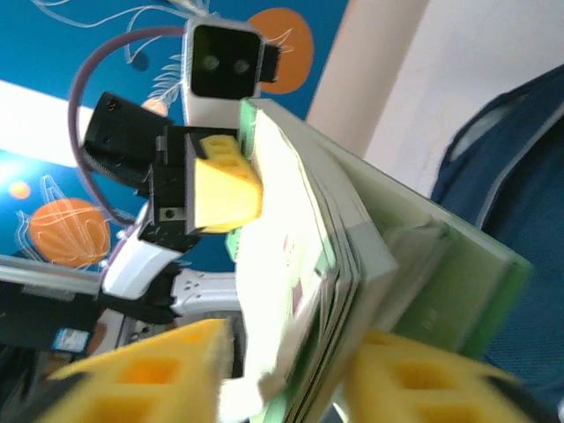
Compared with the spot at [404, 85], is the spot at [500, 30] closer to the camera?
=> Yes
camera to the spot at [100, 85] distance pls
Use inches. Tell me briefly.
=> The camera is 26.0 inches from the spot at [100, 85].
Does the spot at [430, 397] lie farther from the camera than the spot at [539, 167]?
=> No
Not the pixel distance, the real one: how far is the spot at [322, 114] from the spot at [430, 397] in inches? Tell me briefly.
=> Approximately 29.4 inches.
Give the depth of the spot at [254, 215] relative to the camera. Use inches. Tell me briefly.
=> Approximately 6.1 inches.
How far into the scene is the spot at [322, 114], counting from the camera in inches? Tell me briefly.
=> That's 30.0 inches.
